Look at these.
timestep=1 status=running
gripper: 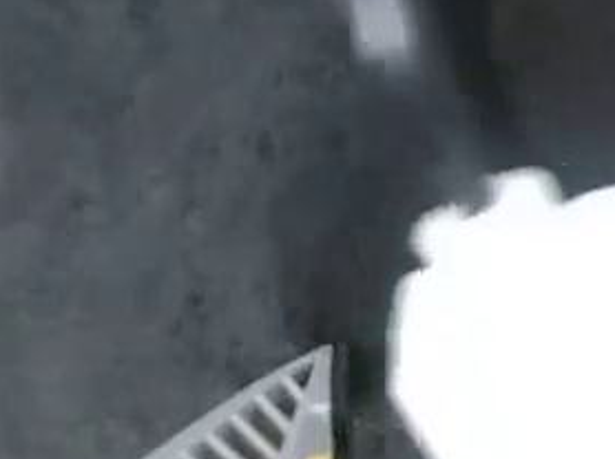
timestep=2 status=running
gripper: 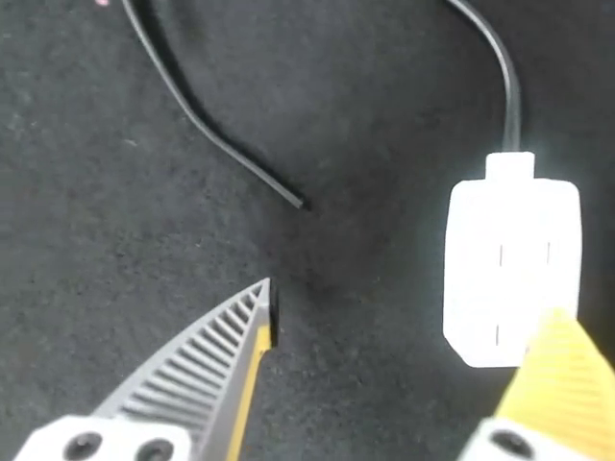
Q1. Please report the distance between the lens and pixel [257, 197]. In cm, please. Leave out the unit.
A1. 13

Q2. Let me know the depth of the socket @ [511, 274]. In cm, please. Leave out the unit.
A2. 10

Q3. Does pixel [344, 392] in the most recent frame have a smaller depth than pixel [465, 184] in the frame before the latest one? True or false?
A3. False

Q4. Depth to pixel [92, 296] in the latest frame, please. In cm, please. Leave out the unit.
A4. 14

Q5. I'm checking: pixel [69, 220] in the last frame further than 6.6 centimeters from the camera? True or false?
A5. True

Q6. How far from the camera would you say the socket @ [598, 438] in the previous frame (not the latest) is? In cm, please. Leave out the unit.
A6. 10

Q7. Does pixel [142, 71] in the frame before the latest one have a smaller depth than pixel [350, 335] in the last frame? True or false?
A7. True

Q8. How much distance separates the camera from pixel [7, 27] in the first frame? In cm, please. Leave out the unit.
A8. 10

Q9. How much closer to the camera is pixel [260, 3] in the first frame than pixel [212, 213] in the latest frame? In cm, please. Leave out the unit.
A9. 3

